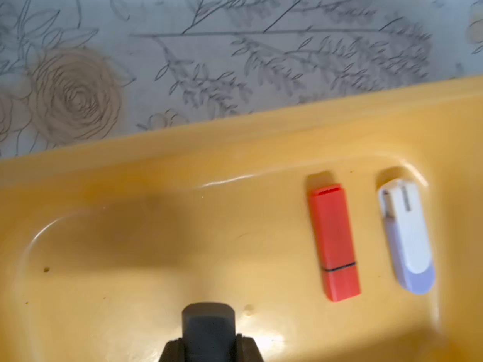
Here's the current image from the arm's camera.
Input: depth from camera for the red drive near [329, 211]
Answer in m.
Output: 0.125 m
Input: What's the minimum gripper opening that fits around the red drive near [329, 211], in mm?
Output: 18 mm
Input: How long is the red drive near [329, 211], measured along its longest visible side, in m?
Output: 0.054 m
